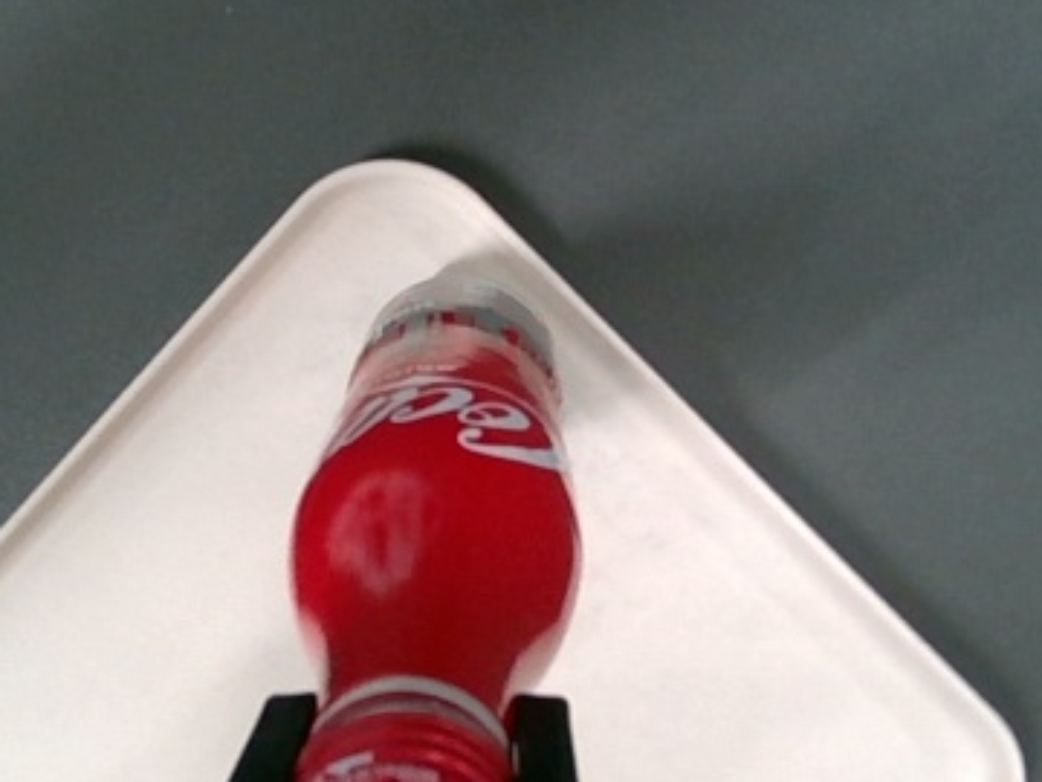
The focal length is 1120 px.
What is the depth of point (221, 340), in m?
0.312
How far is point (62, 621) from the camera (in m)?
0.338
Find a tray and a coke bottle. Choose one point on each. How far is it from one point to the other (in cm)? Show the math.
Tray: at (82, 682), depth ≈ 34.2 cm
Coke bottle: at (435, 537), depth ≈ 16.4 cm
Gap across the image ≈ 13.4 cm
Depth gap = 34.2 − 16.4 = 17.8 cm
Distance = √(gap across the image² + depth gap²) = √(13.4² + 17.8²) = 22.3 cm
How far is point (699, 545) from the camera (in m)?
0.309
